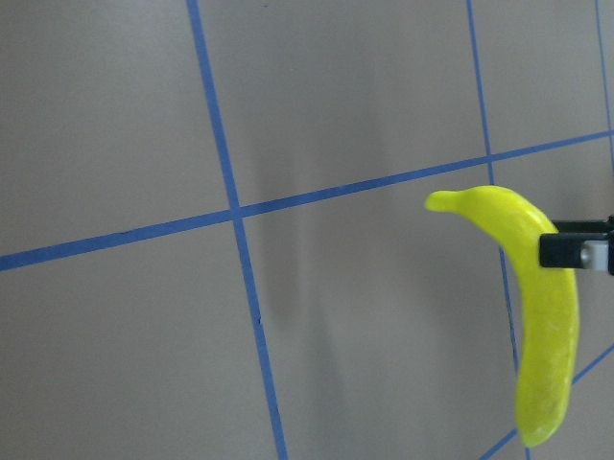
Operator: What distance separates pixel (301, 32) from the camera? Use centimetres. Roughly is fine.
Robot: 44 centimetres
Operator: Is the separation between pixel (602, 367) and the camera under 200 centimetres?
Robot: yes
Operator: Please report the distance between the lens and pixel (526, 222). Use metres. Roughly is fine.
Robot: 0.31 metres
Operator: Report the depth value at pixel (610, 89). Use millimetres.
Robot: 810 millimetres
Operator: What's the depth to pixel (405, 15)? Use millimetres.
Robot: 518 millimetres
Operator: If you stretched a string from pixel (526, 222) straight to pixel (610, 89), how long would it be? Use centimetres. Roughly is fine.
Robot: 69 centimetres
